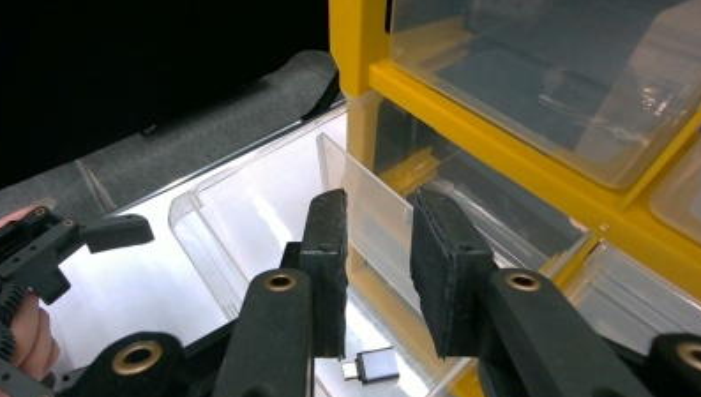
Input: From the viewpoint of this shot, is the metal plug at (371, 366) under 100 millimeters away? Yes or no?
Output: No.
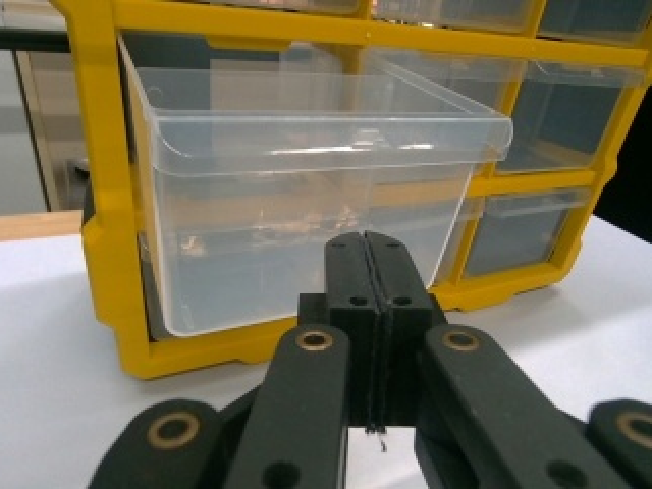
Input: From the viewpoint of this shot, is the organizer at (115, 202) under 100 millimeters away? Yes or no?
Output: No.
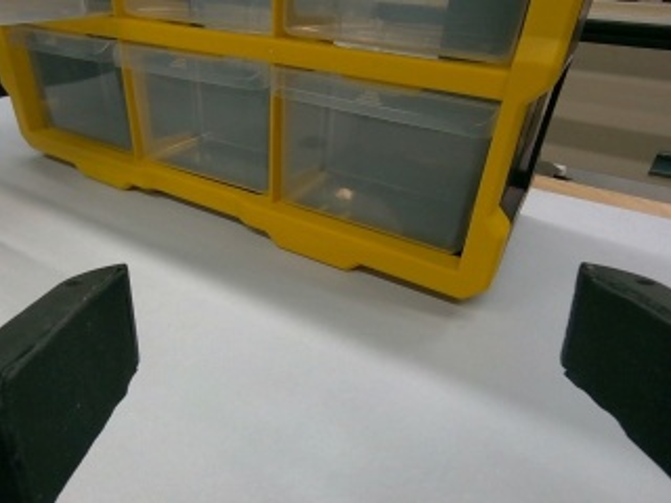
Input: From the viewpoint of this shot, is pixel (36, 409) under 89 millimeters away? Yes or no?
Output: Yes.
